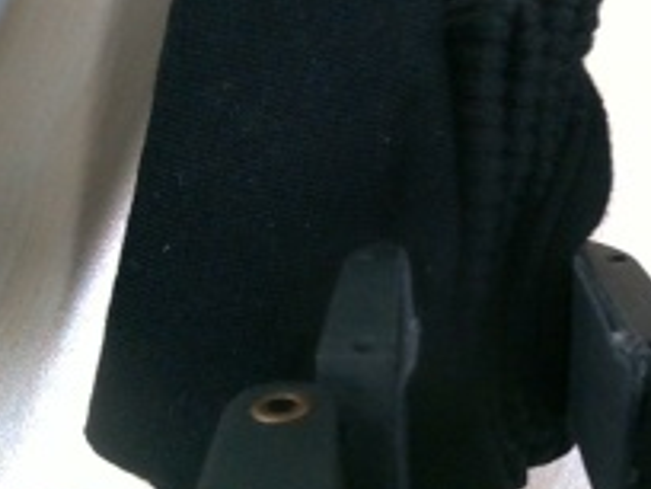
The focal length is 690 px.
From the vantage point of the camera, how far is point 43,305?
0.13m

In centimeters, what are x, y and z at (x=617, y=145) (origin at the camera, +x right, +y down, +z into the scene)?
(5.4, -1.8, 12.2)

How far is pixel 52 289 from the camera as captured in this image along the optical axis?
12.6 centimetres

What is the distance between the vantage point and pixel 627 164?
0.401ft

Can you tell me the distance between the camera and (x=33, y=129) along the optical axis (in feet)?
0.41

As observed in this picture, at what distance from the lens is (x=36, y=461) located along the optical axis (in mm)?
127

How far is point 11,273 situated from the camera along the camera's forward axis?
12.6 cm

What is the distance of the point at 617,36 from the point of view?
121mm

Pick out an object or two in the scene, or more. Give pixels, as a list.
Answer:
- folded black cloth (301, 206)

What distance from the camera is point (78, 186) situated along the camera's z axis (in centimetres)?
12.6

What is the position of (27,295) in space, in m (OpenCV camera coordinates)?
(-0.051, 0.009, 0.126)
